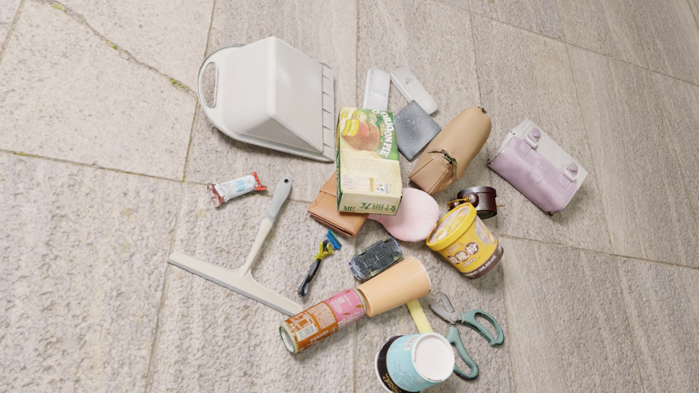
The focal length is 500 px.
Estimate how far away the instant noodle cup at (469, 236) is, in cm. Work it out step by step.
Edge pixels: (442, 217), (493, 267)
Physical size parallel to the image plane: about 14.3 cm
Size in the image = sqrt((493 - 442)^2 + (267 - 217)^2) = 71 px
Depth = focal length * physical size / size in the image = 500 * 14.3 / 71 = 100.7 cm
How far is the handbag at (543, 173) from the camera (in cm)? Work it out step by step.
Edge pixels: (503, 138), (574, 195)
Physical size parallel to the image plane: about 21.2 cm
Size in the image = sqrt((574 - 503)^2 + (195 - 138)^2) = 91 px
Depth = focal length * physical size / size in the image = 500 * 21.2 / 91 = 116.5 cm
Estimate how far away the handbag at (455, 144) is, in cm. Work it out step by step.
Edge pixels: (482, 108), (424, 191)
Physical size parallel to the image plane: about 21.5 cm
Size in the image = sqrt((482 - 424)^2 + (191 - 108)^2) = 101 px
Depth = focal length * physical size / size in the image = 500 * 21.5 / 101 = 106.4 cm
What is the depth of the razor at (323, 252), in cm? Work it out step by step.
Edge pixels: (336, 235), (299, 296)
Physical size parallel to the image plane: about 12.8 cm
Size in the image = sqrt((336 - 299)^2 + (296 - 235)^2) = 71 px
Depth = focal length * physical size / size in the image = 500 * 12.8 / 71 = 90.1 cm
